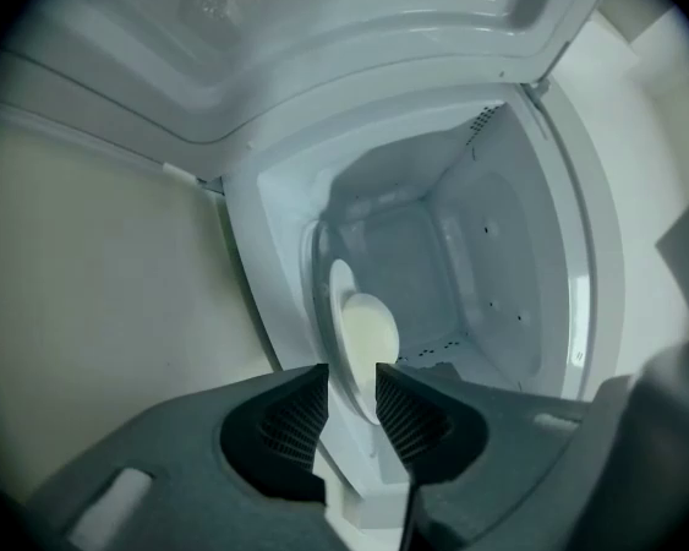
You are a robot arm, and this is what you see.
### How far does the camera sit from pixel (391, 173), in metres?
0.206m

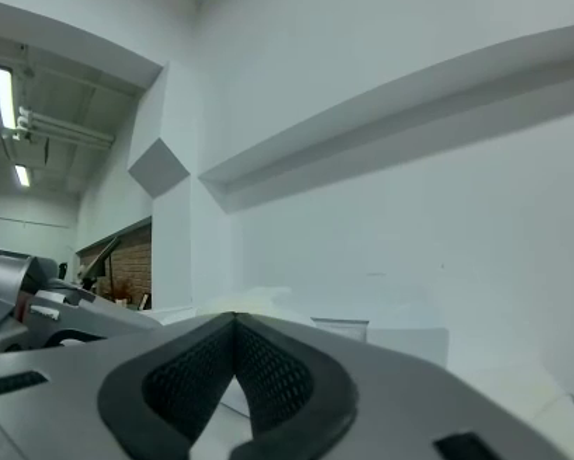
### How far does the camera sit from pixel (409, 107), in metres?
0.551m

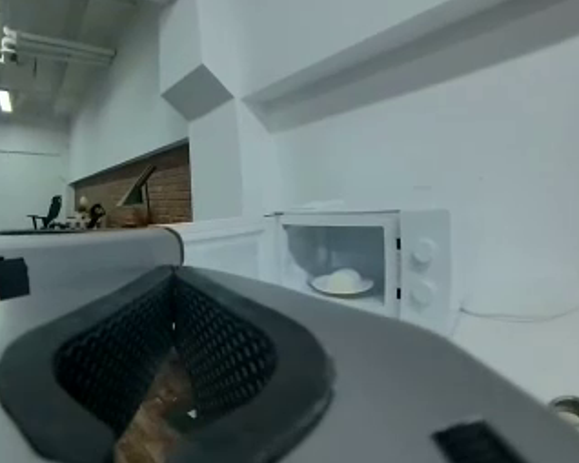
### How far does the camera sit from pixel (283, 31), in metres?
0.874m

